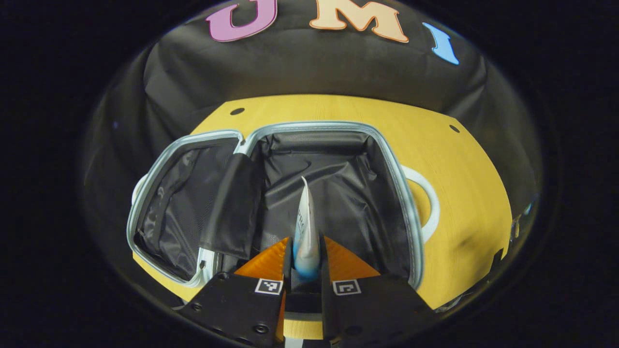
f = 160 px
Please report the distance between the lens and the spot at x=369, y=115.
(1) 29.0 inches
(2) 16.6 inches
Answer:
(2)
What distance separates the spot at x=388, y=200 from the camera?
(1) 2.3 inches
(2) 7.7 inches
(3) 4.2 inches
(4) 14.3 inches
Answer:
(2)
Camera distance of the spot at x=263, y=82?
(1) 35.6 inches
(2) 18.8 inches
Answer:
(2)
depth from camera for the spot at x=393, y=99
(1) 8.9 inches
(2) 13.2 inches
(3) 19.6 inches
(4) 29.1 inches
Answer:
(3)
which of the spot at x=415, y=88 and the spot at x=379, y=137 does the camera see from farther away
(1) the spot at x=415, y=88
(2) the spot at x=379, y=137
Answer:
(1)
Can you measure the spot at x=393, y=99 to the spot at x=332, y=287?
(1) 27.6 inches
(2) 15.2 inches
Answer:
(1)
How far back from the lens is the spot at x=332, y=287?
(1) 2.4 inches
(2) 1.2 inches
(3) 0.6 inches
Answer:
(1)
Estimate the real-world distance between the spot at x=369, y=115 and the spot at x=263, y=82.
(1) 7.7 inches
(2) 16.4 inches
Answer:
(2)
